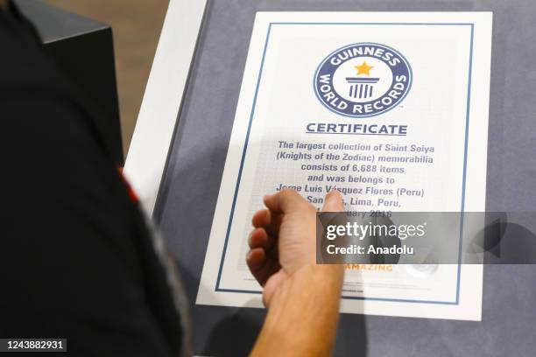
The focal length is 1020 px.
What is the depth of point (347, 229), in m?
1.09
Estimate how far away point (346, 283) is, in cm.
108.7
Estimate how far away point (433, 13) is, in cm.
121.3
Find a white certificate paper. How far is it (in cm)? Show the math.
Pixel: (360, 143)
Endpoints: (260, 306), (418, 12)
Apparent span = √((418 - 260)² + (306 - 12)²) = 334 px
Real span ≈ 38.0 cm
Depth = focal length · real span / apparent span = 1020 · 38.0 / 334 = 116.0 cm
